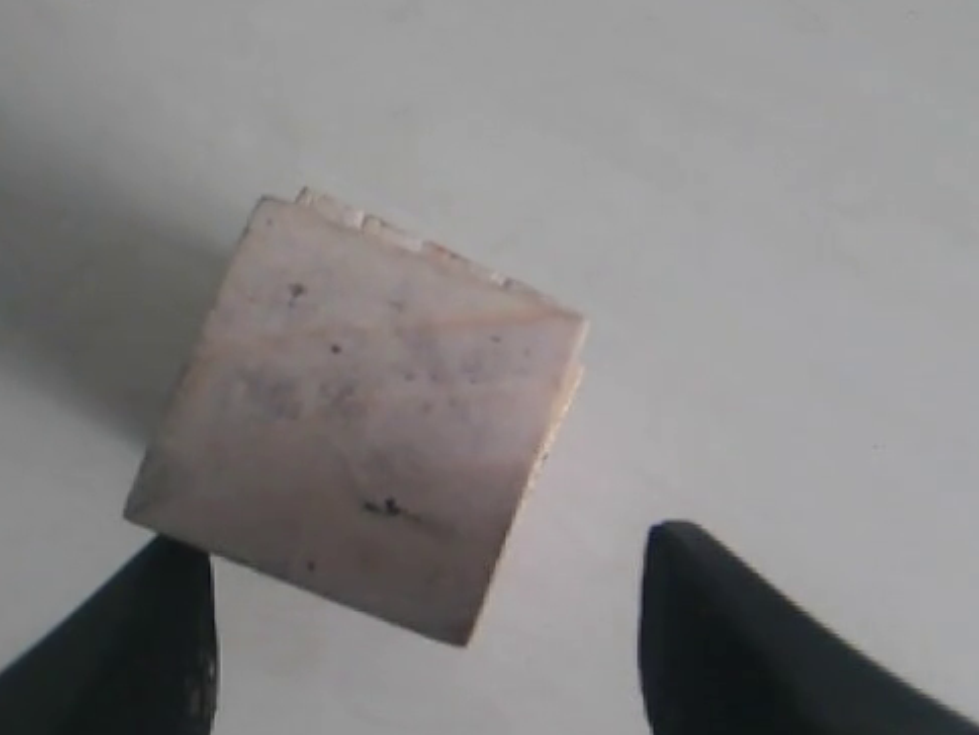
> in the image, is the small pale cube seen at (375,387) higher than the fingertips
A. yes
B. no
A.
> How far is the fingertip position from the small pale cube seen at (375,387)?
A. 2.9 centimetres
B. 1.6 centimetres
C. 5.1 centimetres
A.
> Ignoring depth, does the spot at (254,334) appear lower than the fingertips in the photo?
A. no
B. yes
A.
